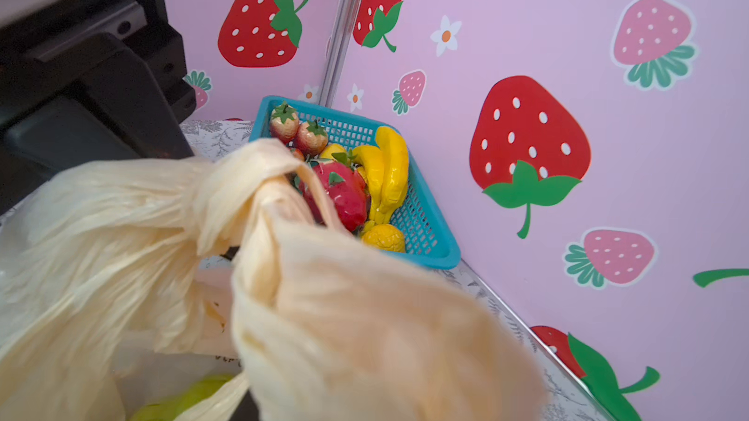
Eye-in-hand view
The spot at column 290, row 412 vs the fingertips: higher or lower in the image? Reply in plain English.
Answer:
In the image, the spot at column 290, row 412 appears lower than the fingertips.
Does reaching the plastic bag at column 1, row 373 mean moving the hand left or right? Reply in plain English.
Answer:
Relative to my fingers, the plastic bag at column 1, row 373 is on my left.
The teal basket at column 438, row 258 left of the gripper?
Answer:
No
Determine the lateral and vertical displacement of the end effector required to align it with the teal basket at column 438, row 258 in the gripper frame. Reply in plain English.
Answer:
The in-plane displacement from the gripper axis to the teal basket at column 438, row 258 amounts to 10.3 cm to the right and 14.2 cm down.
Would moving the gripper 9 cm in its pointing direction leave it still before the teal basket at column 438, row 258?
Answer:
Yes
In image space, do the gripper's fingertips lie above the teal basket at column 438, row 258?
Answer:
No.
